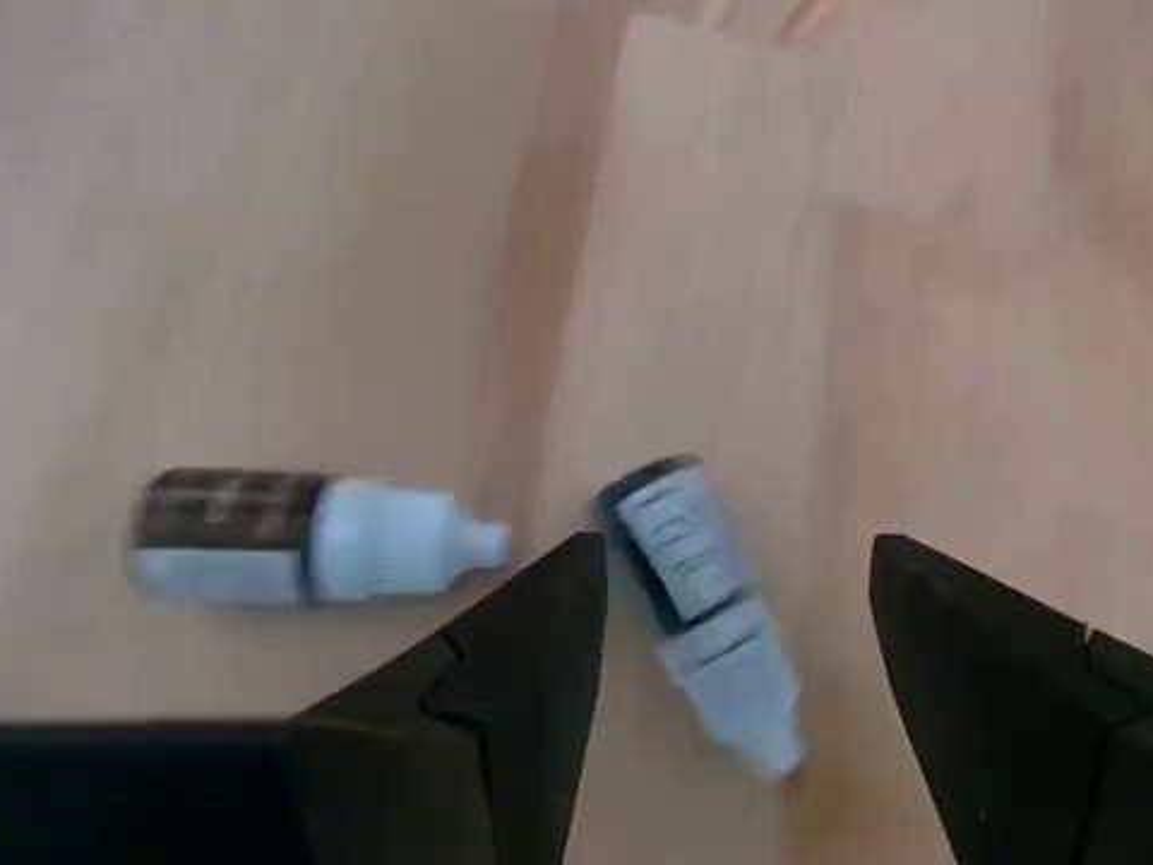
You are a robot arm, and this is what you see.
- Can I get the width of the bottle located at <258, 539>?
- approx. 1.9cm
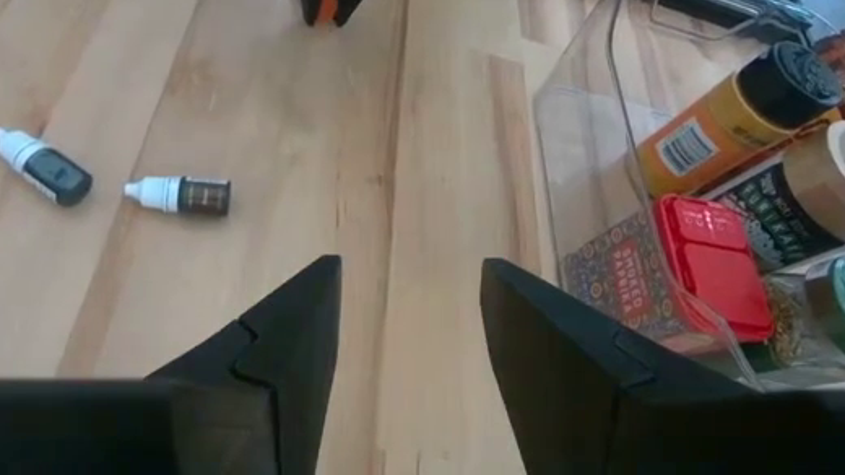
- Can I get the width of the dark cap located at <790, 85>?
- approx. 4.5cm
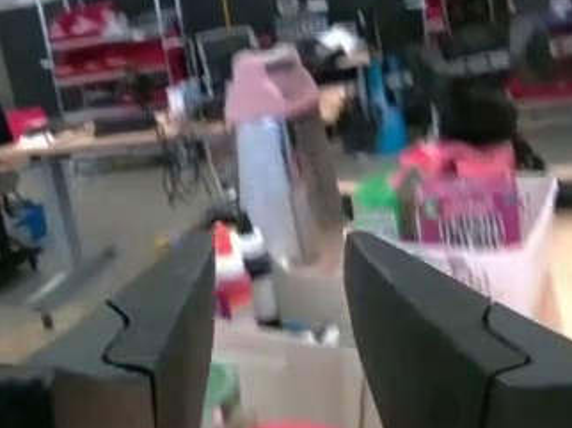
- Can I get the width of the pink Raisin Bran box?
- approx. 5.4cm
